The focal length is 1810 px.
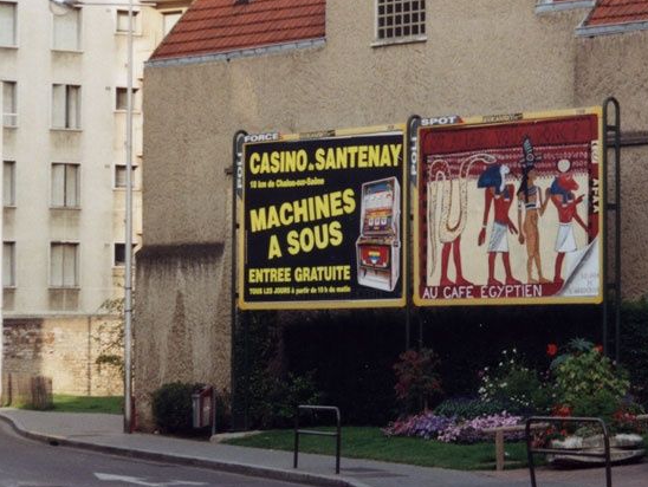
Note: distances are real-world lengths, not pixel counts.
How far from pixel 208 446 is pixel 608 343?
7.70 meters

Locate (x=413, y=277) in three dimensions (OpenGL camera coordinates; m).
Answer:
(1.60, -0.61, -32.47)

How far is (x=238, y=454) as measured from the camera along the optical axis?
101 feet

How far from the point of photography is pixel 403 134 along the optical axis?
32.6 meters

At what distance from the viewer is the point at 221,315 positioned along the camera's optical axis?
36.6 meters

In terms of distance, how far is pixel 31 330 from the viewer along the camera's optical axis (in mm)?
68794

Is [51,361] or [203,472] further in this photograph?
[51,361]

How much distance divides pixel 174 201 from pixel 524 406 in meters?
11.2

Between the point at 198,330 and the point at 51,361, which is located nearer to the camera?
the point at 198,330

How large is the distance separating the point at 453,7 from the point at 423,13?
0.79m

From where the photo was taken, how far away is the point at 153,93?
39.0 m

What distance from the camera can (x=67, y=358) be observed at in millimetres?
68613

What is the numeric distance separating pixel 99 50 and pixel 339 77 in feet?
124

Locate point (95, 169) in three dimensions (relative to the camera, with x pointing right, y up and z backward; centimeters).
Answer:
(-912, 295, -7203)

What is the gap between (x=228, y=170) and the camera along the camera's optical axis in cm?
3696

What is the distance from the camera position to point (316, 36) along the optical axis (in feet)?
119

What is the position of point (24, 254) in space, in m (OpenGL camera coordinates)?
(-11.71, -0.44, -70.60)

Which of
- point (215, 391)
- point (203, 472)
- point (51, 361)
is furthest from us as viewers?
point (51, 361)

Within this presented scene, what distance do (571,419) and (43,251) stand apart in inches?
2065

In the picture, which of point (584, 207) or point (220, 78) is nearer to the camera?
point (584, 207)

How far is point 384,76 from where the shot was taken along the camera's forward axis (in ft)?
115

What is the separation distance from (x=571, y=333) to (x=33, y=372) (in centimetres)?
3967

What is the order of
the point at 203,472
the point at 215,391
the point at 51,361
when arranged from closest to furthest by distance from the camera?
the point at 203,472, the point at 215,391, the point at 51,361
